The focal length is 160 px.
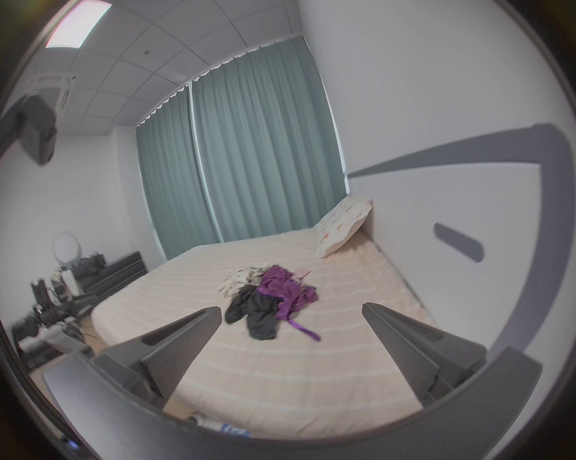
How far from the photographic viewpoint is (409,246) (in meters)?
0.43

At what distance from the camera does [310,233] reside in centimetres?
138.9

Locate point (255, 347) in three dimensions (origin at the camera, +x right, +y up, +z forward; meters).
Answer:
(-0.097, -0.357, 0.399)

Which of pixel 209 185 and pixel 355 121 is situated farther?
pixel 209 185

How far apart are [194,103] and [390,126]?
2.58m

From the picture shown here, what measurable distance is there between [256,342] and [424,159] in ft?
2.26

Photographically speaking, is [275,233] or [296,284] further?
[275,233]

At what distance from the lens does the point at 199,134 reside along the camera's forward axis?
1.78 meters

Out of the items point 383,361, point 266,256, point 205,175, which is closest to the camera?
point 383,361

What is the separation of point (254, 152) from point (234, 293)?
1.66 meters

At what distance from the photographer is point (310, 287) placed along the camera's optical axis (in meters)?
0.61

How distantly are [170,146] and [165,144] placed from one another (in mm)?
156

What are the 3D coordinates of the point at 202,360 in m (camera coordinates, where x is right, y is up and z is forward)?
(-0.270, -0.410, 0.362)

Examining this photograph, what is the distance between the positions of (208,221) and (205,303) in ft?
5.65

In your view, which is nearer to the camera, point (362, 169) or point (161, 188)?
point (362, 169)

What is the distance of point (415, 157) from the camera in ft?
1.02

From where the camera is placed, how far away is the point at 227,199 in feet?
6.49

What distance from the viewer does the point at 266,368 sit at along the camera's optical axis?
0.33 meters

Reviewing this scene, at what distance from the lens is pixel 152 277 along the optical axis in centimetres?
111.5

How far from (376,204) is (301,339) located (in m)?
0.68

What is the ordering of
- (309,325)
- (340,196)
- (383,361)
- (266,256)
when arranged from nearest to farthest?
1. (383,361)
2. (309,325)
3. (266,256)
4. (340,196)

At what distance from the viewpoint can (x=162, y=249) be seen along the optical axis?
8.296 ft

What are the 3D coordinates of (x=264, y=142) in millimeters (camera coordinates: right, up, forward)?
(-279, 1043, 1680)
